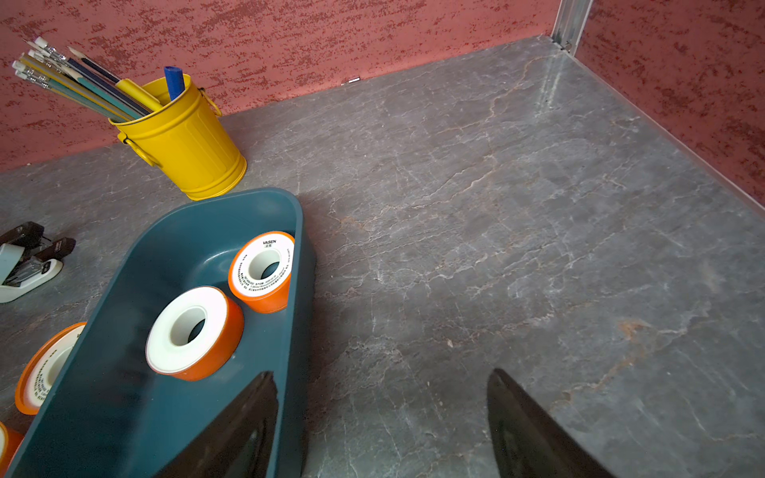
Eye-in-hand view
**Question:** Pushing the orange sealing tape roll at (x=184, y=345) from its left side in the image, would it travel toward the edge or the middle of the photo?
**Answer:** The middle.

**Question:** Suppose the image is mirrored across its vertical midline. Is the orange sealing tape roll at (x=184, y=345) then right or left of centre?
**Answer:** Right.

